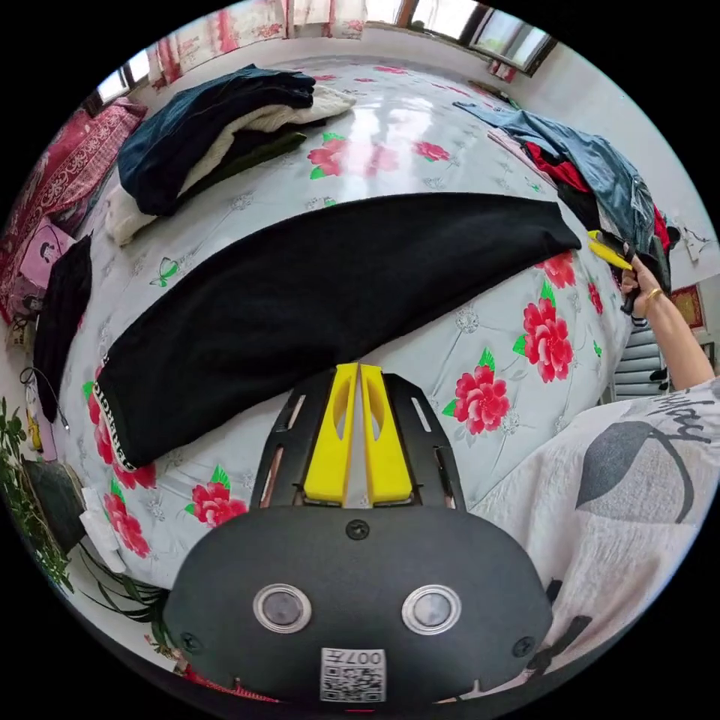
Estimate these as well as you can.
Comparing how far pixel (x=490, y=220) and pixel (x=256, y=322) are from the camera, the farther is pixel (x=490, y=220).
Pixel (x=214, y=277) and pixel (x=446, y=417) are 0.315m apart.
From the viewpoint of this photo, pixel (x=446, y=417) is 0.221m away.
